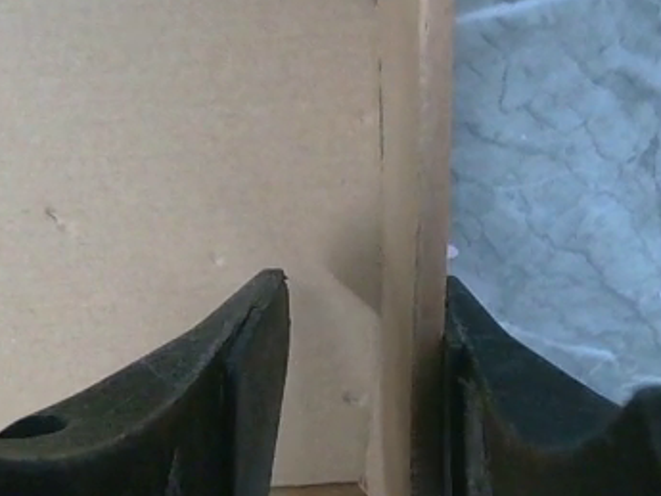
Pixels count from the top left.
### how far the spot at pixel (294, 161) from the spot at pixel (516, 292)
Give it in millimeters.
approximately 58 millimeters

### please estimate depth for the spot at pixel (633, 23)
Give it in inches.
approximately 5.6 inches

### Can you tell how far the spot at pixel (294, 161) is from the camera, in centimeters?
approximately 15.9 centimeters

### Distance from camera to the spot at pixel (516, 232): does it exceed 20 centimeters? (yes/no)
no

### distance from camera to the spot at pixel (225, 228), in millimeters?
approximately 166 millimeters

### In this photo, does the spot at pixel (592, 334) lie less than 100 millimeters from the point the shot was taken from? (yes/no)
no

